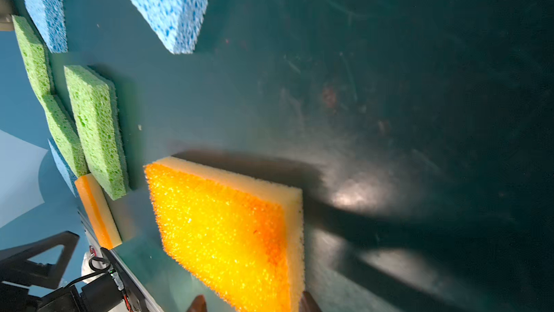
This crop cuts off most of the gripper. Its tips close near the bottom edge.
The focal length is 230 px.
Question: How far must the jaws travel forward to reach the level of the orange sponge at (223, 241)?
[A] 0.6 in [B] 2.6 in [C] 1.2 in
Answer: C

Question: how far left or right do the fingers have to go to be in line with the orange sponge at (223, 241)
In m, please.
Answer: 0.011 m to the left

